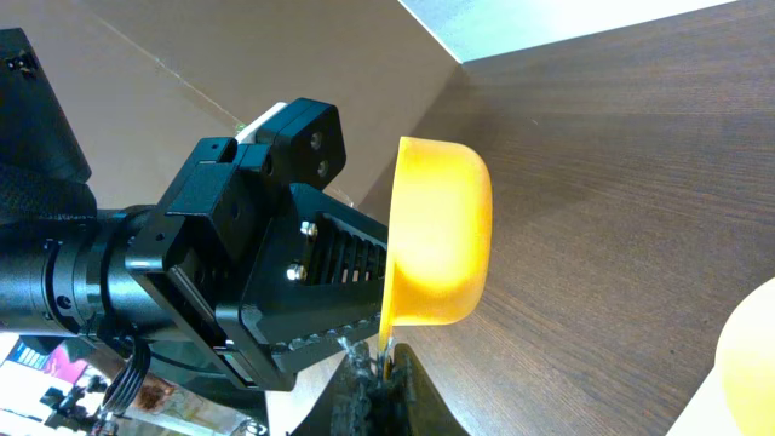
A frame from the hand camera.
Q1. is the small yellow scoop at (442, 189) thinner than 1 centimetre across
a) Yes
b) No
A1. b

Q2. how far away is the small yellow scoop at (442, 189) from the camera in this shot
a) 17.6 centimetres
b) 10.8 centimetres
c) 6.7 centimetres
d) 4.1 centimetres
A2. b

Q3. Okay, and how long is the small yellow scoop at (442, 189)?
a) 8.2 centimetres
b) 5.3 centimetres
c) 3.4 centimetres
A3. b

